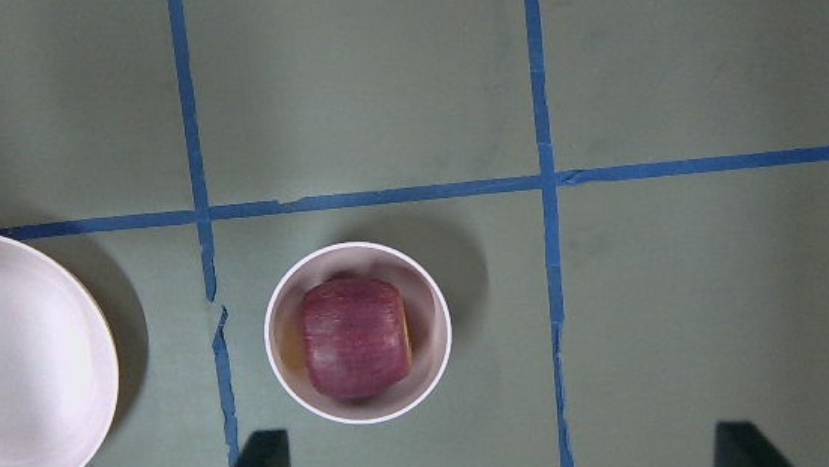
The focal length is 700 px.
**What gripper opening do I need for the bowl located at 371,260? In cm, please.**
approximately 11.9 cm

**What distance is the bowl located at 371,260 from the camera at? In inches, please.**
approximately 18.7 in

